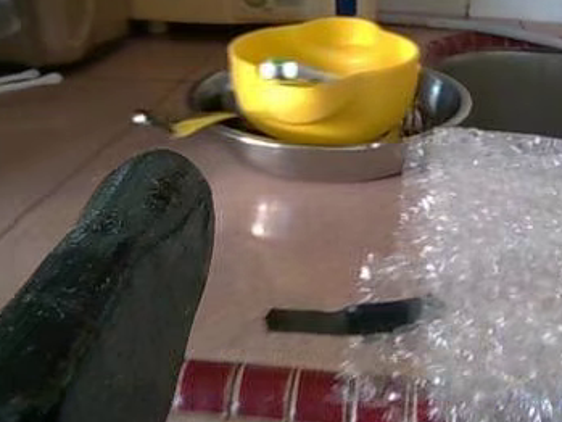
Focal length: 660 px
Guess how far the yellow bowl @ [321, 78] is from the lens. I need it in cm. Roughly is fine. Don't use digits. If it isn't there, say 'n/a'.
Thirty-two centimetres

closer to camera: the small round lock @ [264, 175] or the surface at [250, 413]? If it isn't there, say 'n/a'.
n/a

